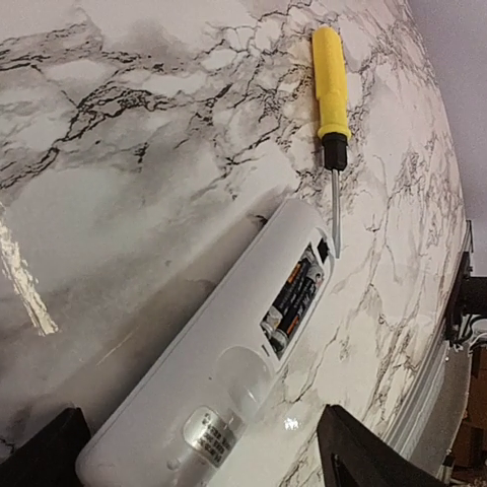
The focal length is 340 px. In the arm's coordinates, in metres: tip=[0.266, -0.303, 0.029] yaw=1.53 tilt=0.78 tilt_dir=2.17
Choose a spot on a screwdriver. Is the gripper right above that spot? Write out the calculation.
Screwdriver: at (331, 93)
Spot straight below the gripper: (202, 428)
Offset right in the image ≈ 0.107 m
Offset up in the image ≈ 0.141 m
Image right, in the arm's axes = (cos(yaw), sin(yaw)) = (cos(1.53), sin(1.53)) = (0.041, 0.999)
Image up, in the arm's axes = (-sin(yaw), cos(yaw)) = (-0.999, 0.041)
Move = offset right × image right + offset up × image up = 0.107 × (0.041, 0.999) + 0.141 × (-0.999, 0.041) = (-0.136, 0.113) m
Target = tip + move = (0.266, -0.303) + (-0.136, 0.113) = (0.130, -0.190) m
Length of the move = √((-0.136)² + 0.113²) = 0.177 m
Lined up (within 0.02 m)? 0.177 ≥ 0.02, so no
